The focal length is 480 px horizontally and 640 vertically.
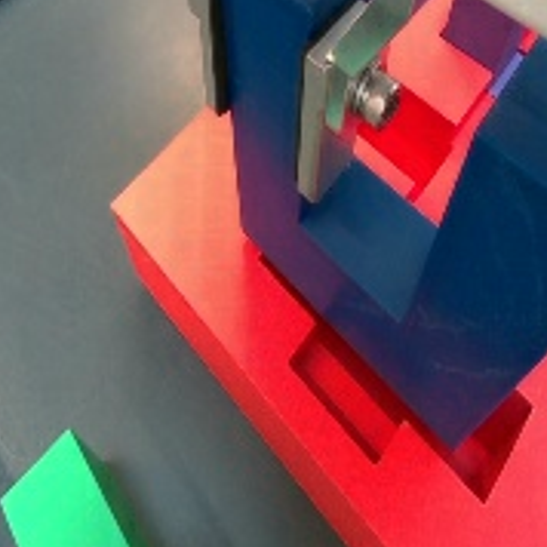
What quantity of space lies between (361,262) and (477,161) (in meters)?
0.066

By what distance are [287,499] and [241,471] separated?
0.073 feet

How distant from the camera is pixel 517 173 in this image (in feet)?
0.300

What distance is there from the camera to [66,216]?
270mm

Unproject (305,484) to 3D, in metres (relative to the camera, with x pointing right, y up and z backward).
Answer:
(0.013, -0.066, -0.206)

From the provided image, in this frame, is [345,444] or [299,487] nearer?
[345,444]

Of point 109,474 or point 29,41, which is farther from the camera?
point 29,41

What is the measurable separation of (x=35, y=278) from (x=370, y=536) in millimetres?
196

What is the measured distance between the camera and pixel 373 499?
6.52 inches

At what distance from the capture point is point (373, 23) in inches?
4.35

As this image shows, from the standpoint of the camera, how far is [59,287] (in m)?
0.254

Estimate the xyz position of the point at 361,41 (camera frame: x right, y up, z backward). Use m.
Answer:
(0.021, 0.041, -0.111)

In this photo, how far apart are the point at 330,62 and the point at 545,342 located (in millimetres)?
68

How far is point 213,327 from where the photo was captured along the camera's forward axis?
18.8 centimetres

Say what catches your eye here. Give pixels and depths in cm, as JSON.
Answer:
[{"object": "board", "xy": [235, 296], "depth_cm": 19.2}]

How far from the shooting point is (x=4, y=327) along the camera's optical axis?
9.69 inches

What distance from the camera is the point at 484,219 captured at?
4.08 inches

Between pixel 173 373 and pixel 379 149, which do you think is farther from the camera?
pixel 379 149
